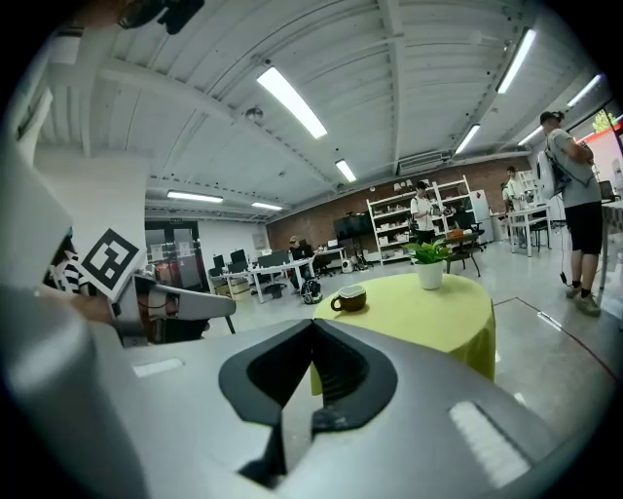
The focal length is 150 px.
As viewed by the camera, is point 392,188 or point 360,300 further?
point 392,188

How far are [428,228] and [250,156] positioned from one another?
3430 millimetres

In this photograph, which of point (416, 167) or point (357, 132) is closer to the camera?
point (357, 132)

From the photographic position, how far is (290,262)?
2627 millimetres

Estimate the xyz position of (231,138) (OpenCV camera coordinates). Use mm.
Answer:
(-1278, -1688, 1804)

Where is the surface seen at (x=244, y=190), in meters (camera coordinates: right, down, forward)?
(-1.860, -1.540, 3.635)

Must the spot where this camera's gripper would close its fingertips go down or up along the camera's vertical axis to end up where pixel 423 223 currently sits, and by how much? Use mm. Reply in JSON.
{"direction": "up", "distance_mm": 450}

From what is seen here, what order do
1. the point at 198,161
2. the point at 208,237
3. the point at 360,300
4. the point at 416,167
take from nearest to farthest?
the point at 360,300, the point at 198,161, the point at 416,167, the point at 208,237

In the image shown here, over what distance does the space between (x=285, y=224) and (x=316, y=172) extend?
8.524ft

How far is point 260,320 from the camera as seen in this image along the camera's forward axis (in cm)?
214.1

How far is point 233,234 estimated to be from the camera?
16.526ft

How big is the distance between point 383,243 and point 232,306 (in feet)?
13.854

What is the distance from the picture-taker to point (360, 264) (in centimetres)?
415.3

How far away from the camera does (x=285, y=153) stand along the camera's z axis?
233.0 centimetres

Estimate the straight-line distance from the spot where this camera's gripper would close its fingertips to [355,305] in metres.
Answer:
0.399

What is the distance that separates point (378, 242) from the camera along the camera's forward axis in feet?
12.882

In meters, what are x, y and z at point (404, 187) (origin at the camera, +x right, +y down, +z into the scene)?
(2.517, -1.644, 3.509)

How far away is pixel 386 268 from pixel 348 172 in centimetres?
255.2

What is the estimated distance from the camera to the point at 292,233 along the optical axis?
550.4 centimetres

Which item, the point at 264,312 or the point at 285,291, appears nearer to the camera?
the point at 264,312

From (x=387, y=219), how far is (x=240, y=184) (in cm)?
410.4

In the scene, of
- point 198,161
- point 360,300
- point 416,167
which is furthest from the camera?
point 416,167

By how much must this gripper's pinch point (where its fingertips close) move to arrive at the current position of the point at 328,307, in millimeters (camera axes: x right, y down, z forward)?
(64, 170, 412)

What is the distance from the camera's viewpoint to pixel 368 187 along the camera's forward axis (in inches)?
169.92

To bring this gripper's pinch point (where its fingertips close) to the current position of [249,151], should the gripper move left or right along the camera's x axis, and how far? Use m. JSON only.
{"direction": "left", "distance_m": 1.130}

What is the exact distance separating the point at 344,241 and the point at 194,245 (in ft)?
16.145

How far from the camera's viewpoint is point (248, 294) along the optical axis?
12.239 feet
